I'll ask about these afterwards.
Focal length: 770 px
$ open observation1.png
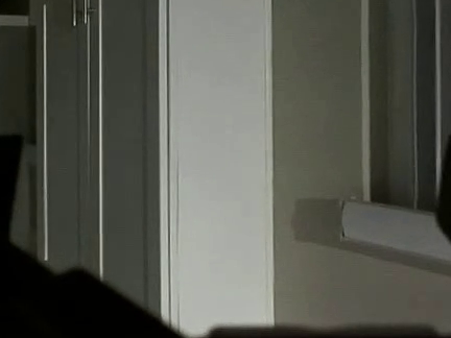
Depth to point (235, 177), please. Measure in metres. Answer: 2.10 m
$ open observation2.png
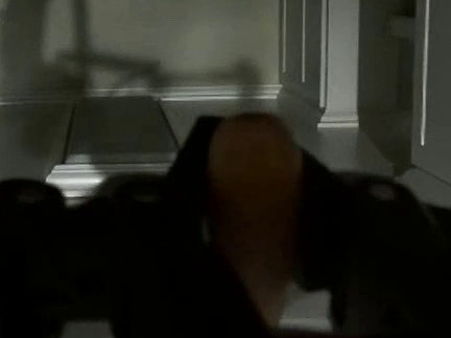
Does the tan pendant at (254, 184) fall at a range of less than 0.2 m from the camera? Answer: yes
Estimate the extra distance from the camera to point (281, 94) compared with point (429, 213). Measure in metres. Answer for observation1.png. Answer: 0.42 m
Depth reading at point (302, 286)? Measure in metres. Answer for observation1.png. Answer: 2.10 m
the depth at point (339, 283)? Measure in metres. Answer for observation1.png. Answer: 1.98 m
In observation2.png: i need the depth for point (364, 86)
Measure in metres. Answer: 3.63 m
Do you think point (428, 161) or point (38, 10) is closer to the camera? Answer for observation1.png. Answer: point (428, 161)
